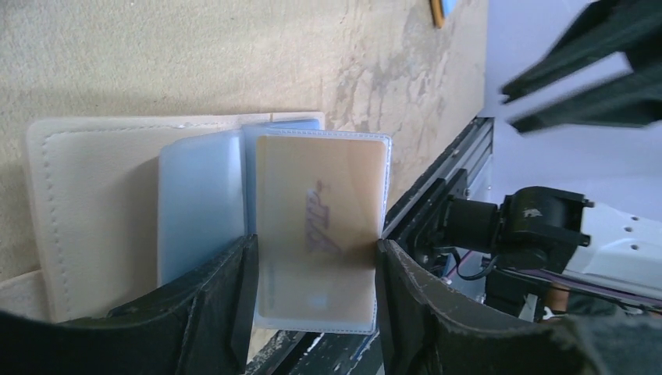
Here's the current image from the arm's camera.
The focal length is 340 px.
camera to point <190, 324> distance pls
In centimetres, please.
7.4 cm
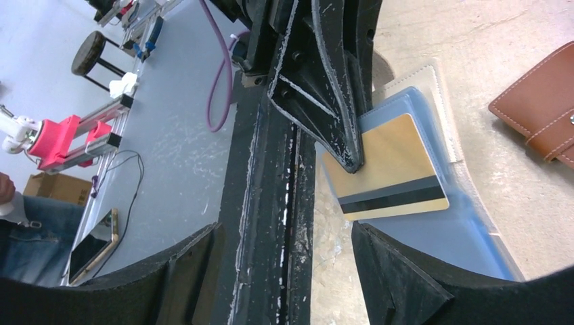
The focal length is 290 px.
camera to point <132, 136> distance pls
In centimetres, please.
66.2 cm
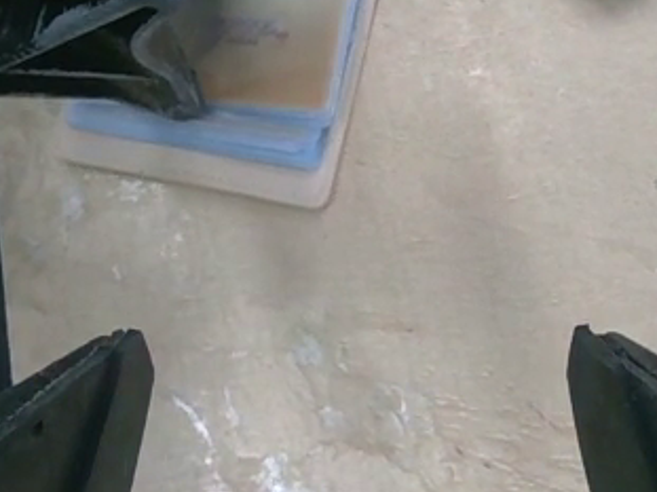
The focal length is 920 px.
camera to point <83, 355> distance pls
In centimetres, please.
12.9 cm
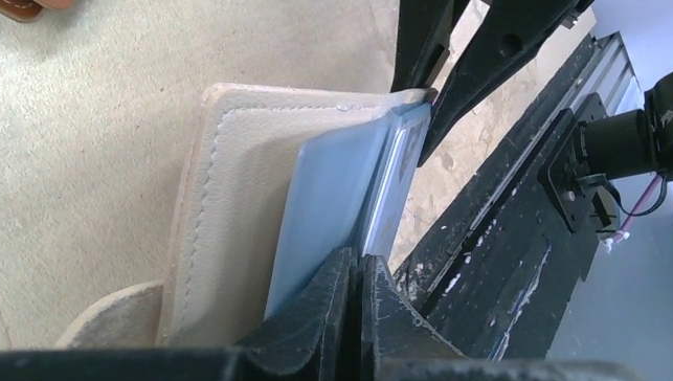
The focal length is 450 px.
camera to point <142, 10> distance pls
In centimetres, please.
19.5 cm
